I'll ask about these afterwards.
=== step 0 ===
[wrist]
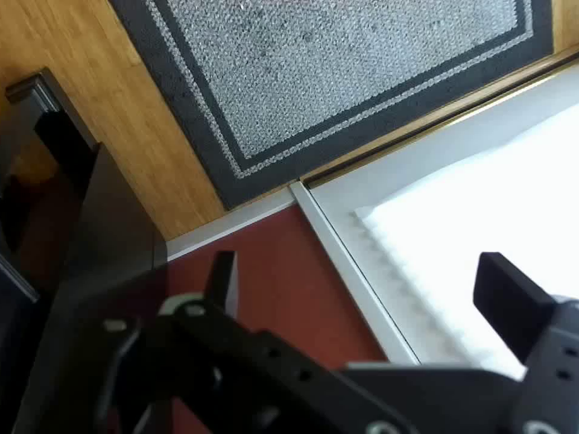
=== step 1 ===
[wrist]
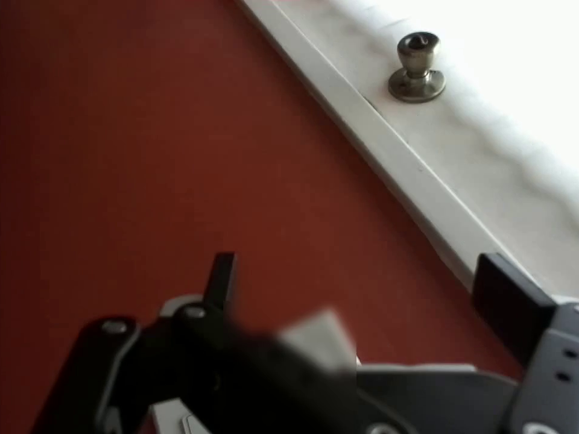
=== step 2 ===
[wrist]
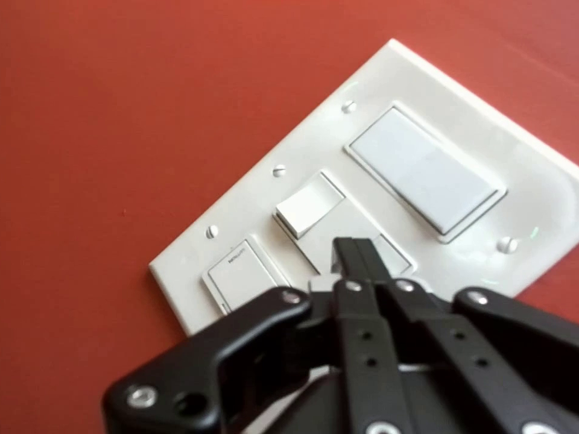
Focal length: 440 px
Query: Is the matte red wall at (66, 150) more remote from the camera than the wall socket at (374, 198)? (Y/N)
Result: Y.
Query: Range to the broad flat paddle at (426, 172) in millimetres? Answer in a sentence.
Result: Its depth is about 188 mm.
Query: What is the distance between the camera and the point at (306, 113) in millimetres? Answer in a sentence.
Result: Its depth is about 227 mm.
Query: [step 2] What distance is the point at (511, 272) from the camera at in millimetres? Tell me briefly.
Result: 167 mm or so.
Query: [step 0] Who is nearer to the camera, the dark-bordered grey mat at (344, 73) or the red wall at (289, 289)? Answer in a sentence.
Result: Pretty sure it's the red wall.
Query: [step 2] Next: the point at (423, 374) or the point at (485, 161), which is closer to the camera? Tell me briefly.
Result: Should be the point at (423, 374).
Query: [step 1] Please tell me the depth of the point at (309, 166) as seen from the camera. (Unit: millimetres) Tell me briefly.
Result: About 484 mm from the camera.
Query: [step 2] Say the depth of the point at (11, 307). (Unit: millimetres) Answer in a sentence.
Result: Its depth is about 251 mm.
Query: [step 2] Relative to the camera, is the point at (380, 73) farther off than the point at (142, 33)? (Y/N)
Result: N.
